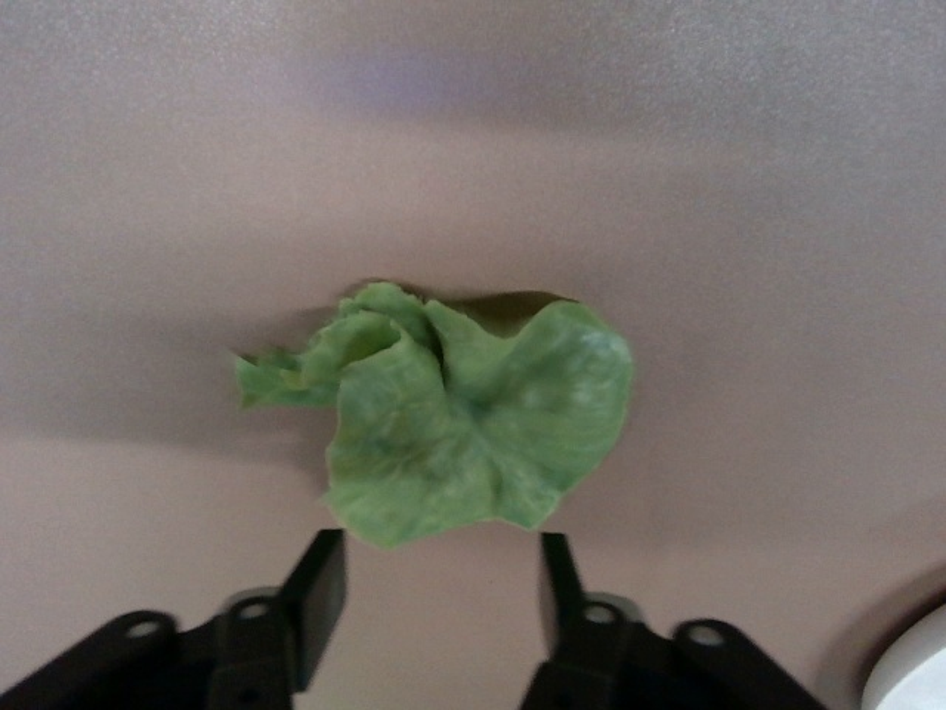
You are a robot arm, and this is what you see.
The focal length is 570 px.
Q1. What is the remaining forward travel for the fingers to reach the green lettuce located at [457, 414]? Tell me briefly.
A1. 2.6cm ahead.

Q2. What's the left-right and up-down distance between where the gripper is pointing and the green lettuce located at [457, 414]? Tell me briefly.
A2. You'd go 0.4cm to the right and 4.3cm up.

